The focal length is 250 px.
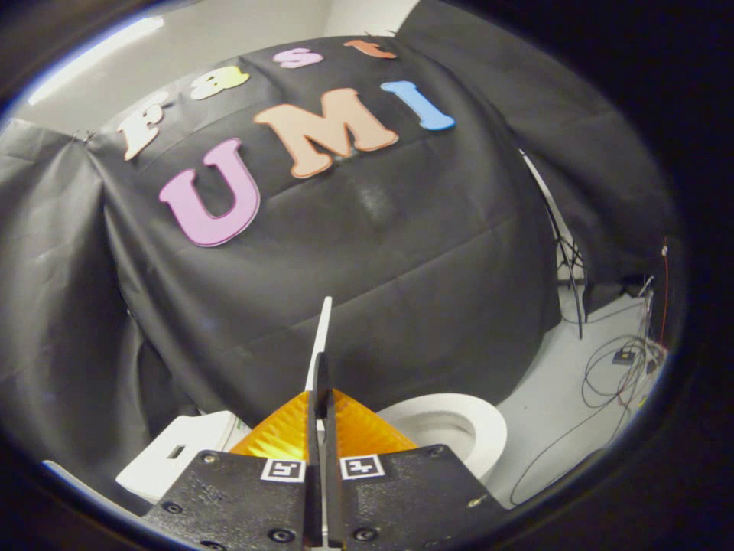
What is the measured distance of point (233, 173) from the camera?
0.54 meters

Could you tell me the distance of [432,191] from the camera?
1.947 feet

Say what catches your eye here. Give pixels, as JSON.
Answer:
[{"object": "white tank", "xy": [177, 455]}, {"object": "thin white lid", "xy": [322, 336]}, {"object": "bowl", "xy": [452, 428]}, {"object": "pale floor", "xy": [548, 428]}]

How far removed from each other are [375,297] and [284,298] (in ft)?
0.71

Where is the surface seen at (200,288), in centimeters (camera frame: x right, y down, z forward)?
(-42.9, 3.6, 53.6)

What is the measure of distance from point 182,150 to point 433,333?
3.239 feet

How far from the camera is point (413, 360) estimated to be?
60.4 centimetres

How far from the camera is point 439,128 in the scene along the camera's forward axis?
593 mm

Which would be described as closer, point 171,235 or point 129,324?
point 129,324

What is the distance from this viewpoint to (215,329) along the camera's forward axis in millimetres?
535

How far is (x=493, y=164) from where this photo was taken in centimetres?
61.4

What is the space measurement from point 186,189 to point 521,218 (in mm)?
1012

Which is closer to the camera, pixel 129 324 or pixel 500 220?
pixel 129 324

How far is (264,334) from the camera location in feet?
1.81

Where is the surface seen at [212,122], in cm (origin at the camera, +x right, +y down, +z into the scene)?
(-46.5, -58.3, 52.3)

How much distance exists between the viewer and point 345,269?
57.2cm

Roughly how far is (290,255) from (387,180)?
324mm
